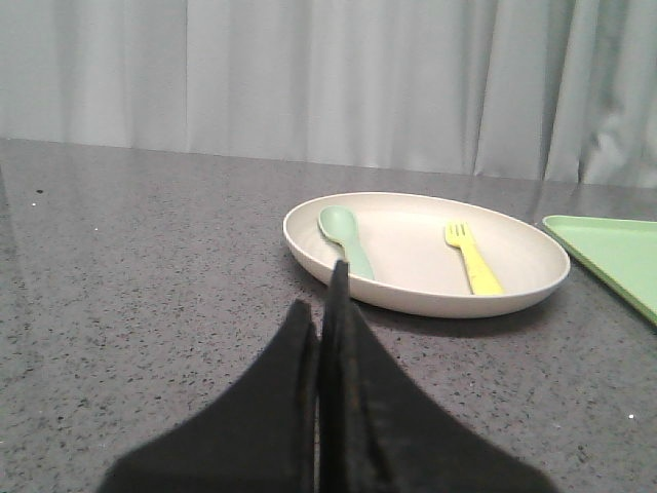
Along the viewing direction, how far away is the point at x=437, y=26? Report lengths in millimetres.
approximately 708 mm
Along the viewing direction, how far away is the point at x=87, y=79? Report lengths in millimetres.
approximately 729 mm
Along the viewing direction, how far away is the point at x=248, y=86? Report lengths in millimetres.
approximately 733 mm
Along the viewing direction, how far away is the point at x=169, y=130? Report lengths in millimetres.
approximately 754 mm
